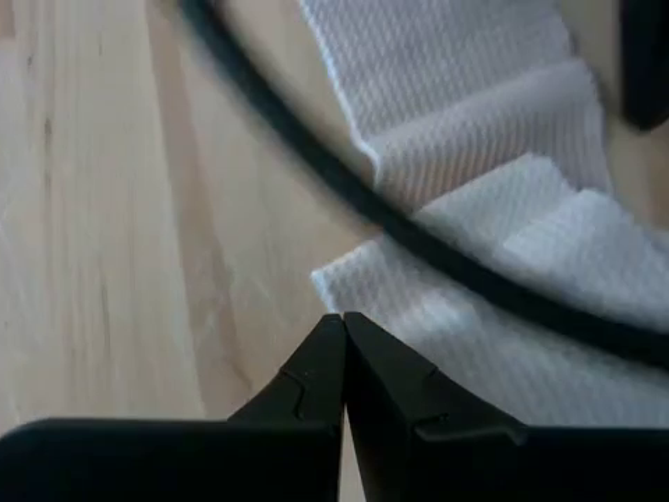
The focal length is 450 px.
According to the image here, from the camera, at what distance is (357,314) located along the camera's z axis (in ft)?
0.352

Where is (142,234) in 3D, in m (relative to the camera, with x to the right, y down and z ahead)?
(-0.060, -0.005, 0.137)

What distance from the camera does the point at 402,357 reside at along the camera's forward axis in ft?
0.264

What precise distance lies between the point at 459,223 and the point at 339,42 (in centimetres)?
6.9

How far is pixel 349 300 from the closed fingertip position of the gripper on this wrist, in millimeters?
26

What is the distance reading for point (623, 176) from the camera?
0.482 feet

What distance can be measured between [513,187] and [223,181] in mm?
86

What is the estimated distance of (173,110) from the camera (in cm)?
14.0

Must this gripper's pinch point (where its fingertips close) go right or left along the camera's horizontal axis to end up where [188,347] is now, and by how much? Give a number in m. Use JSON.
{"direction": "left", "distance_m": 0.046}

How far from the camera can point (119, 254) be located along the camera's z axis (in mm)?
136

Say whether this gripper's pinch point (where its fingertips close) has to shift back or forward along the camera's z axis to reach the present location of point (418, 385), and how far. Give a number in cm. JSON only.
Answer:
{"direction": "back", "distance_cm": 4.0}

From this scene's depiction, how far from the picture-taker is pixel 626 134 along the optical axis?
0.484ft

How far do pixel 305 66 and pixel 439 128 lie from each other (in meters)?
0.046

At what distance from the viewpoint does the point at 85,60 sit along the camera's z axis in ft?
0.456

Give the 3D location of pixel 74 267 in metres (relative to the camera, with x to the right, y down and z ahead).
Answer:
(-0.082, 0.005, 0.135)

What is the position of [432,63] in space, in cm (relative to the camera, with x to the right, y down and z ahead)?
(3.0, -5.9, 14.4)

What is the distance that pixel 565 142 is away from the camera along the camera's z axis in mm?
144

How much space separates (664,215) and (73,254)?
0.185 meters

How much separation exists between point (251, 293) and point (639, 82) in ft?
0.416

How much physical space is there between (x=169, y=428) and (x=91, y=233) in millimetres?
122

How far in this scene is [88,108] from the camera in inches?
5.44

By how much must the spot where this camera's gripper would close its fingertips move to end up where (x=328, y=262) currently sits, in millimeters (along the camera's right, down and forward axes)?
(-3, -16, 30)
